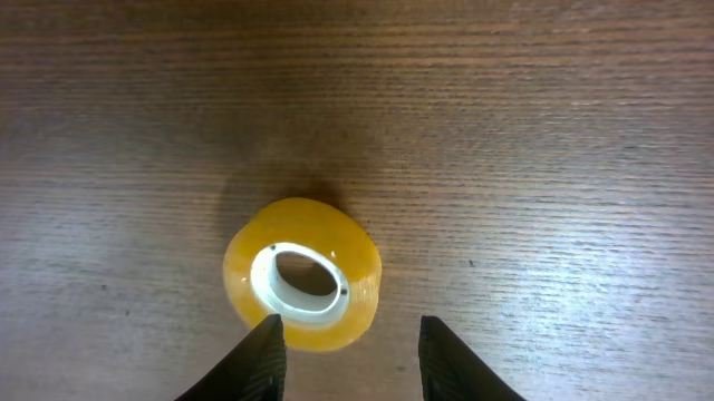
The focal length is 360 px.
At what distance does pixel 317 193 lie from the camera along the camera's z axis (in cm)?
13.6

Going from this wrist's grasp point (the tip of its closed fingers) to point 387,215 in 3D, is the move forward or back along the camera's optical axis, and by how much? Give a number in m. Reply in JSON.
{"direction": "forward", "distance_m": 0.041}

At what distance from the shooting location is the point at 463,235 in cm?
13.5

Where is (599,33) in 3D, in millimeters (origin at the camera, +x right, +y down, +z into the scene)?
(75, -50, 109)

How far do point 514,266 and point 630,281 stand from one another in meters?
0.042

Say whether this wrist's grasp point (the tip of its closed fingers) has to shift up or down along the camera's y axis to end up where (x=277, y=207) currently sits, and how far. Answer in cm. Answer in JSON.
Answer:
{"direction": "up", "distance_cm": 3.2}

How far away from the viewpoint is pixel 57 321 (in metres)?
0.173

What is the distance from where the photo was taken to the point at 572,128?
0.119m

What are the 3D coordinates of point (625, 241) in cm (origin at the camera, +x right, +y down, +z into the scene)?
(9.7, 1.5, 12.9)

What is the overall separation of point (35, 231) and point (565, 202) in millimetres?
217

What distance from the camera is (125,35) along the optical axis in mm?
125

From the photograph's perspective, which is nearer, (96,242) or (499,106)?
(499,106)

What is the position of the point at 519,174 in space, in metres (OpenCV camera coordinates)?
(0.058, -0.009, 0.125)

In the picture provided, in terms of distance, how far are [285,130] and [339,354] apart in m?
0.100

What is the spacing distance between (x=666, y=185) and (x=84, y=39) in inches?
8.21

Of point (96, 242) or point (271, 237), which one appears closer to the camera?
point (271, 237)

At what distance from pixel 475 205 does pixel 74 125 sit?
156 mm

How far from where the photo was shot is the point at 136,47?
0.126 metres

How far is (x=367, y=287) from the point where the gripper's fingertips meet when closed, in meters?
0.034

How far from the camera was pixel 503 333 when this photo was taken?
5.77 inches

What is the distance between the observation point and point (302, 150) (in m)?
0.131

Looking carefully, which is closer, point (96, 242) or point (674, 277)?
point (674, 277)

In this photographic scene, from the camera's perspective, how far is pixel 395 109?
124mm

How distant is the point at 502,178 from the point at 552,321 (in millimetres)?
64

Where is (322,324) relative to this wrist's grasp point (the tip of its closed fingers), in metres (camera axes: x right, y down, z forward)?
(-0.011, 0.012, 0.040)
